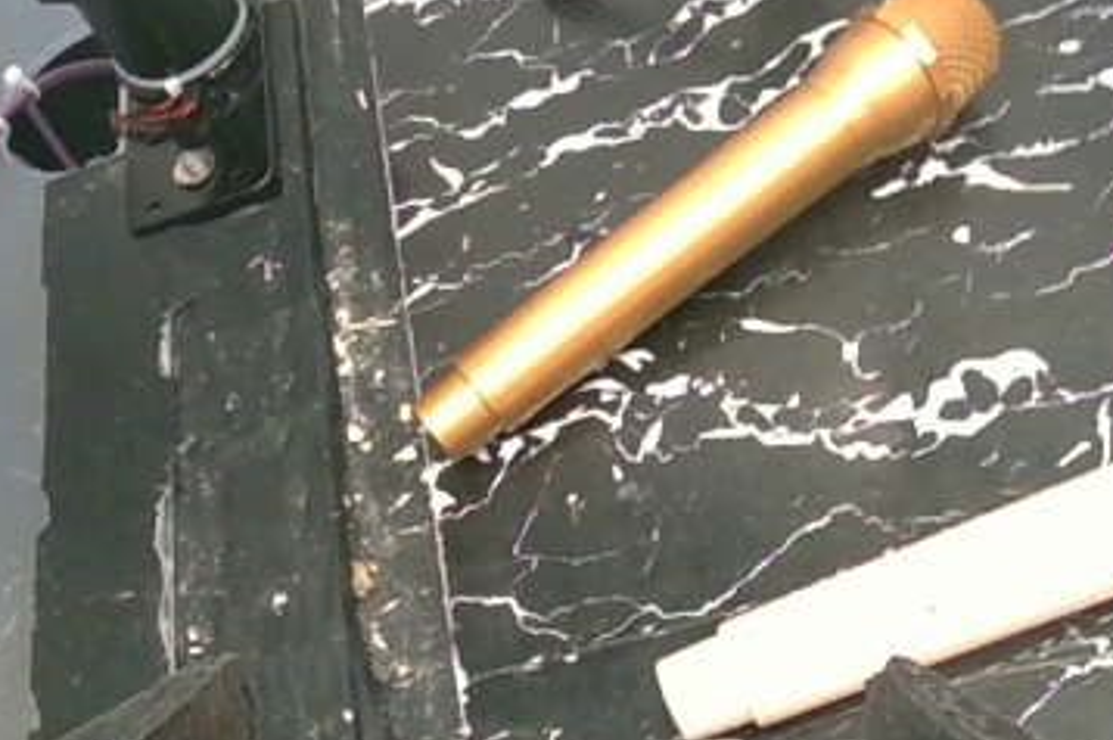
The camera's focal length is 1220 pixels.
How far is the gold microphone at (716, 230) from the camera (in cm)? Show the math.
Real span ≈ 22.9 cm
Opposite edges: (456, 455), (981, 3)
Span in pixels = √((981 − 456)² + (455 − 3)²) = 693 px
Distance from the camera = focal length × real span / span in pixels = 1220 × 22.9 / 693 = 40.3 cm
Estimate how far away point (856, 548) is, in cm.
36.9
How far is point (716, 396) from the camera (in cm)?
40.7
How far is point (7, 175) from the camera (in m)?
0.563
